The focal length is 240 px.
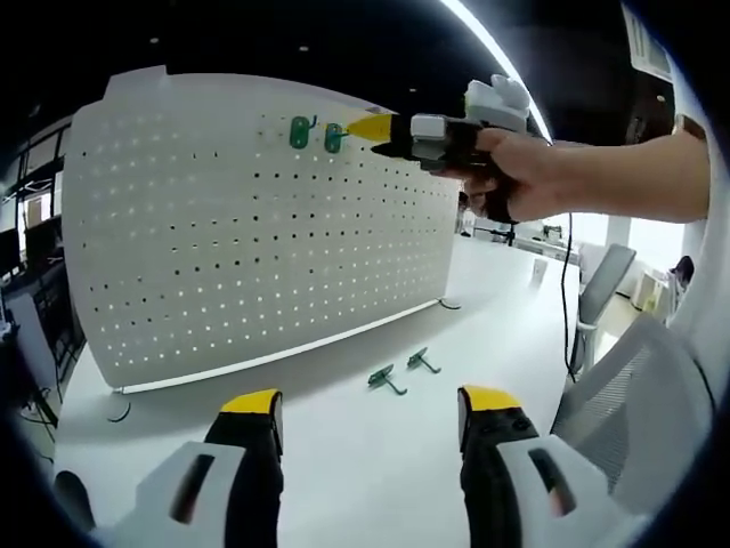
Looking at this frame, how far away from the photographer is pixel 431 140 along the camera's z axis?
202 mm

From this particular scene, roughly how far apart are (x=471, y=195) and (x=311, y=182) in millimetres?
198

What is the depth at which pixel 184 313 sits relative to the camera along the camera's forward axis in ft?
0.75

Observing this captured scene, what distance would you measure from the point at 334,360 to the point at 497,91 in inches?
16.01

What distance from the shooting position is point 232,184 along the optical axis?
22.8cm

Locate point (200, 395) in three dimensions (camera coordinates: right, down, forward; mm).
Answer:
(-217, 150, 228)

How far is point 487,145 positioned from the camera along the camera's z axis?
0.18 metres

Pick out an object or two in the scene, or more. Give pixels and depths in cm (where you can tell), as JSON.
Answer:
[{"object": "grey mesh chair", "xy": [640, 388]}, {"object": "black cable", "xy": [566, 308]}, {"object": "white pegboard plate", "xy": [251, 217], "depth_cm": 25.6}, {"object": "white table", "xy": [376, 457], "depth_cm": 19.4}]

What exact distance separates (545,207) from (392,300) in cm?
33.9

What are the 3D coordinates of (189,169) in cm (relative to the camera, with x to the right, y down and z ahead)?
(-19.3, -11.9, 18.8)

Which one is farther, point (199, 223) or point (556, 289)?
point (556, 289)

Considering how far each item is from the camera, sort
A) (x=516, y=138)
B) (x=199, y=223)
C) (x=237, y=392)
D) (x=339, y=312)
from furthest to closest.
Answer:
(x=339, y=312) > (x=237, y=392) > (x=199, y=223) > (x=516, y=138)

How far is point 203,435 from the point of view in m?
0.18

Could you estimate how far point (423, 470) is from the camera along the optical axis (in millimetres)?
176

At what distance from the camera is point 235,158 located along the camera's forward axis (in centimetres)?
21.8

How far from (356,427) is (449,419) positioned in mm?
112

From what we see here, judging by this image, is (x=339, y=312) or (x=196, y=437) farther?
(x=339, y=312)

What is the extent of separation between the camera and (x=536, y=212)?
179 mm
